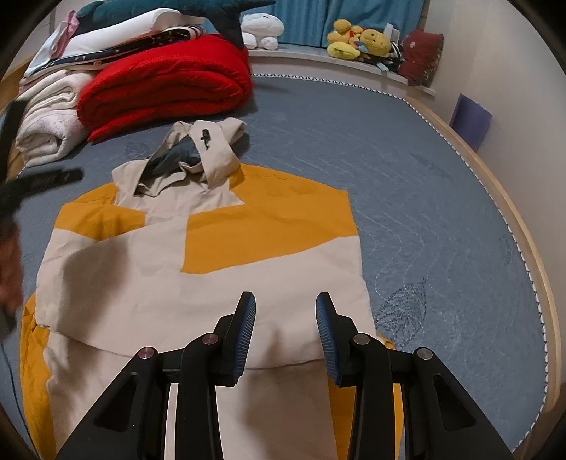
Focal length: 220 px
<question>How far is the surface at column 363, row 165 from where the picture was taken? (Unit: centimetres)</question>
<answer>Roughly 44 centimetres.</answer>
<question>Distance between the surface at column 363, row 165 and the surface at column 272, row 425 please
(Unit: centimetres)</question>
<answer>Roughly 49 centimetres.</answer>
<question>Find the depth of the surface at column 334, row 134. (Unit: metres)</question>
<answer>Roughly 0.52 metres.</answer>
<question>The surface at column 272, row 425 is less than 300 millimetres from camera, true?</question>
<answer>Yes.</answer>
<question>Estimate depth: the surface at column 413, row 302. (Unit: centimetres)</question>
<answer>Roughly 27 centimetres.</answer>
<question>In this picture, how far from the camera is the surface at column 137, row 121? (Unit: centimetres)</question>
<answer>Roughly 47 centimetres.</answer>
